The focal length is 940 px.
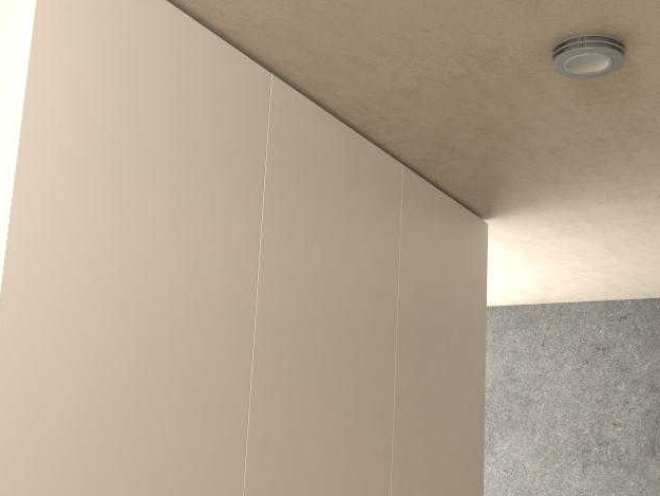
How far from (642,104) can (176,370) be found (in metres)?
1.50

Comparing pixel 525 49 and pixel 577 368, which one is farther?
pixel 577 368

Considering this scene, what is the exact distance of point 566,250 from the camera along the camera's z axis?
14.1ft

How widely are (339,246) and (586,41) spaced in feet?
3.03

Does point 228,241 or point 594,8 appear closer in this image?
point 594,8

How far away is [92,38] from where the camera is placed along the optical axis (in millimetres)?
1957

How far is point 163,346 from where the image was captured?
81.4 inches

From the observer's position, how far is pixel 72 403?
182 centimetres

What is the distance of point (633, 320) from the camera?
5.26 meters

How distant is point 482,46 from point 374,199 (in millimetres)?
771

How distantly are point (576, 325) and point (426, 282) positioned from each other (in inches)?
94.7

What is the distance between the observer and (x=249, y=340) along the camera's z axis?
2351mm

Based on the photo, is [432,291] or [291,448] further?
[432,291]

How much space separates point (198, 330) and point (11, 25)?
774 mm

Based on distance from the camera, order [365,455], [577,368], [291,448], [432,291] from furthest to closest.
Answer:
[577,368], [432,291], [365,455], [291,448]

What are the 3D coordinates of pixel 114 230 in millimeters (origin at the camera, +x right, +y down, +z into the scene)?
(-452, -37, 1966)

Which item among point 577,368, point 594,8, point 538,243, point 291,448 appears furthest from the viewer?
point 577,368

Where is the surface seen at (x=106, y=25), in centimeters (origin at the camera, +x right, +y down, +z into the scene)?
(-47, -47, 200)

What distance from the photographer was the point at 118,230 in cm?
198

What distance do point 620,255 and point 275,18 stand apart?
2.60 m

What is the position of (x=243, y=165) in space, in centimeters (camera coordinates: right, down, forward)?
(-22, -21, 239)

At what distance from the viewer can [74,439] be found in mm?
1819

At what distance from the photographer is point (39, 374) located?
176 cm
